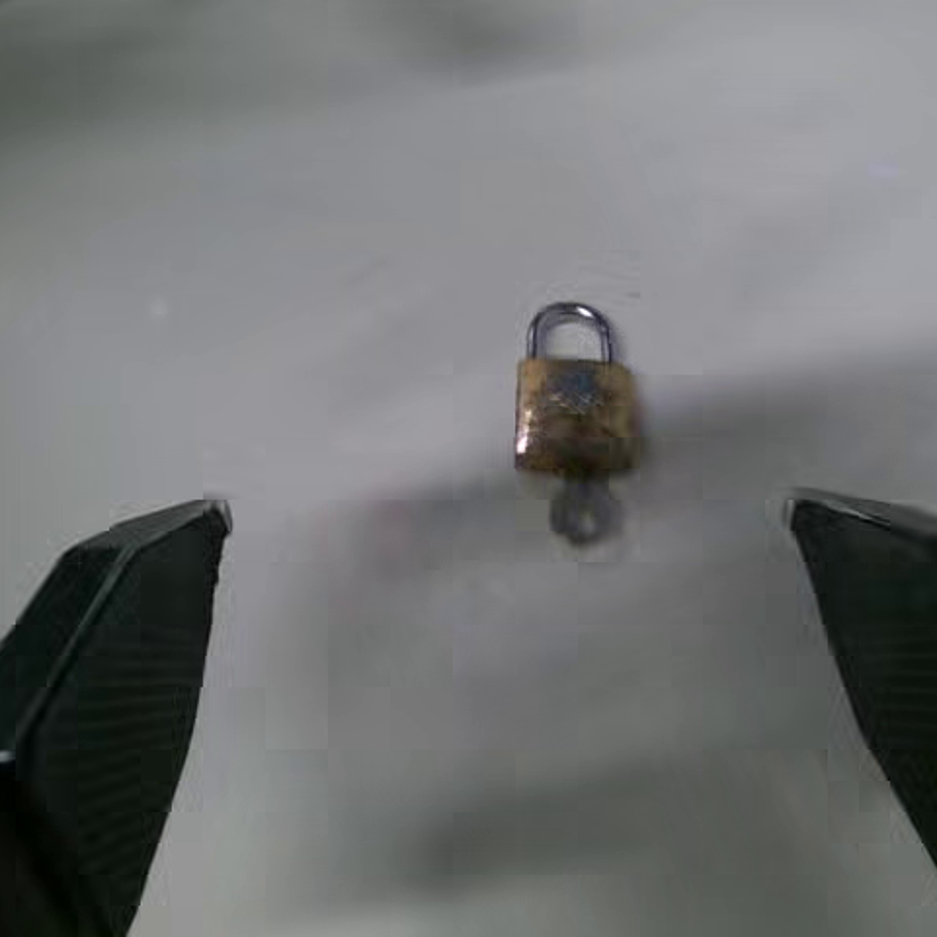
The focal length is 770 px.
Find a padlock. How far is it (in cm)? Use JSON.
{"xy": [576, 428], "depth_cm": 15.1}
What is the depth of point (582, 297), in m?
0.18
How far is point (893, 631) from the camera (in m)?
0.08
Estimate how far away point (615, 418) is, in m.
0.15
